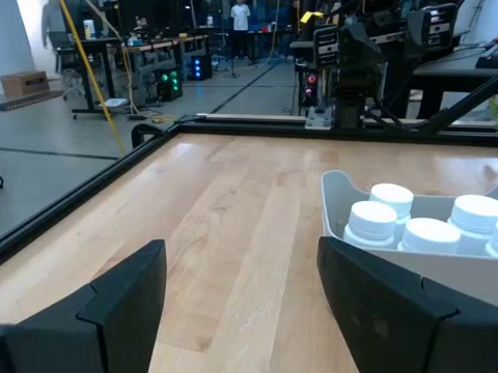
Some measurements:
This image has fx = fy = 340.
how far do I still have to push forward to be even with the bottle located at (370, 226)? The bottle located at (370, 226) is 15.1 centimeters ahead.
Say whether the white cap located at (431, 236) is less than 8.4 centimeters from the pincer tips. No.
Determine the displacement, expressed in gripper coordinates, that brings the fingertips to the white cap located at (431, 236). It's 15.5 centimeters right, 6.2 centimeters down and 12.5 centimeters forward.
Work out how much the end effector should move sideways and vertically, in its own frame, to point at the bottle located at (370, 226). The sideways and vertical offset from the gripper's axis to the bottle located at (370, 226) is 12.1 centimeters right and 6.6 centimeters down.
